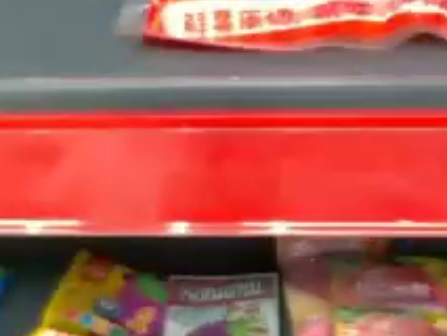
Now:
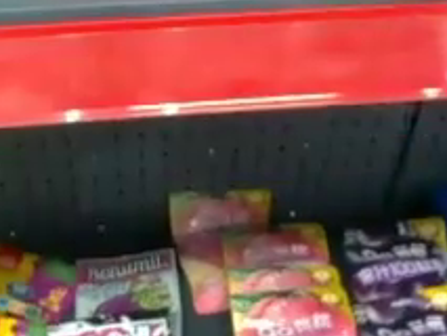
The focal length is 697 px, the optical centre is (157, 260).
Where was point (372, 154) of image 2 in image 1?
out of view
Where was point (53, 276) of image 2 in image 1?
[143, 292]
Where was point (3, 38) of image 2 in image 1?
[86, 128]
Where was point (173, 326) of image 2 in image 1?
out of view
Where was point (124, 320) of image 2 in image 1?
out of view
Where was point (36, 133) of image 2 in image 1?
hidden
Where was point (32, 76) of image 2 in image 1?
[120, 177]
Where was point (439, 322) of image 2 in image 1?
out of view
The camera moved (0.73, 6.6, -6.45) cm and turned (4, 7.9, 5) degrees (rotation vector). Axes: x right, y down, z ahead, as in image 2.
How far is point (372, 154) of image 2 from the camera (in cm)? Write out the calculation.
In image 1: out of view, so can't triangulate
Depth by eye: about 72.8 cm
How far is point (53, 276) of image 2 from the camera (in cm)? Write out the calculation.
In image 1: (143, 292)
Lens distortion: small
With the camera's turn undone = (143, 292) rotated by (-4, -7.9, -5) degrees = (51, 347)
Disparity in y = 347 - 276 = 71 px
Pixels from centre = 347 - 260 = 87 px
Depth = (focal length * move down - pixels from centre * move ahead) / disparity = (697 * 6.6 - 87 * (-6.45)) / 71 = (4600.2 - (-561.15)) / 71 = 5161.35 / 71 = 72.7 cm
